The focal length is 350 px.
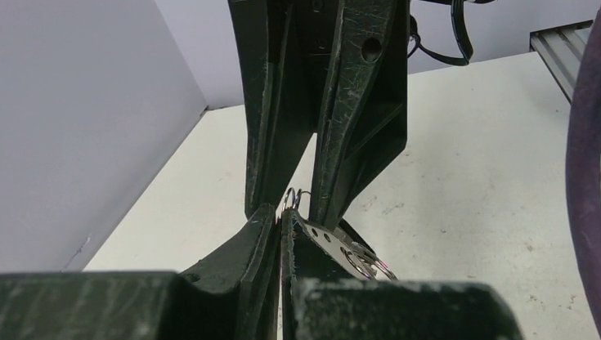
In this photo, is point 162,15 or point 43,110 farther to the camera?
point 162,15

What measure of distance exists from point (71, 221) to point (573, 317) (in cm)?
67.8

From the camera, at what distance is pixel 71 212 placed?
0.583m

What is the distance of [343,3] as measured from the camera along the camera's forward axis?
144mm

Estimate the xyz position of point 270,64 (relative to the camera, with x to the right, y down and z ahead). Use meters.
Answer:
(-0.014, -0.047, 0.160)

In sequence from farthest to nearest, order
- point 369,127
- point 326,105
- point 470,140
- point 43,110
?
1. point 43,110
2. point 470,140
3. point 369,127
4. point 326,105

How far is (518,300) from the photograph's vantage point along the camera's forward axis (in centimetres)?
31.6

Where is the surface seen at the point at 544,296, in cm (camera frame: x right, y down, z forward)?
(21.5, 11.1, 31.1)

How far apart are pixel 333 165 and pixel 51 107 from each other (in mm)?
595

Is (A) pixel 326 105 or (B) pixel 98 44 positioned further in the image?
(B) pixel 98 44

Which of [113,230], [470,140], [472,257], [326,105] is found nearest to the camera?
[326,105]

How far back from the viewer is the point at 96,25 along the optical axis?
25.38 inches

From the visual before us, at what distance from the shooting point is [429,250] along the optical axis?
0.382m

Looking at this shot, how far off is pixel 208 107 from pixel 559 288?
33.21 inches

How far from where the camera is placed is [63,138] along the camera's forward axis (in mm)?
576

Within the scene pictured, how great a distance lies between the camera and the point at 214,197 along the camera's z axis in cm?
58.5

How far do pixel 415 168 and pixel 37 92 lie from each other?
58.3 cm

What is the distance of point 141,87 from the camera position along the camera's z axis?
2.424ft

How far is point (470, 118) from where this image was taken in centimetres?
53.9

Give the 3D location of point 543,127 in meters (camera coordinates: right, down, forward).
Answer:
(0.324, -0.057, 0.476)

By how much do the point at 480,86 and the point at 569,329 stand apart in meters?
0.418

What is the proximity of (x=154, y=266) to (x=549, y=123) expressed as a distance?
57.8 cm
